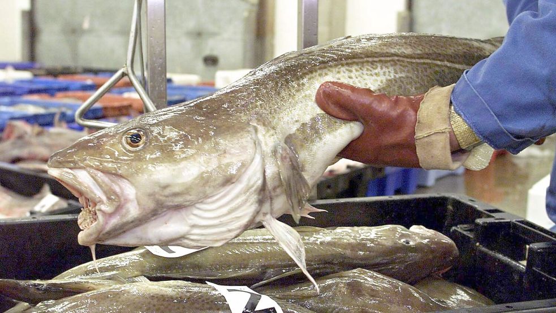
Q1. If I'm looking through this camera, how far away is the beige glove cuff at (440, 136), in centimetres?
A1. 143 cm

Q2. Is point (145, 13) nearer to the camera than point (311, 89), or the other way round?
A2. Point (311, 89)

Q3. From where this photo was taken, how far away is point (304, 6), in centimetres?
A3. 180 cm

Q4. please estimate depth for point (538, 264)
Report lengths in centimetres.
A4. 159 cm

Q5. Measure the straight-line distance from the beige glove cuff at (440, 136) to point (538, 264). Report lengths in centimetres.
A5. 33 cm

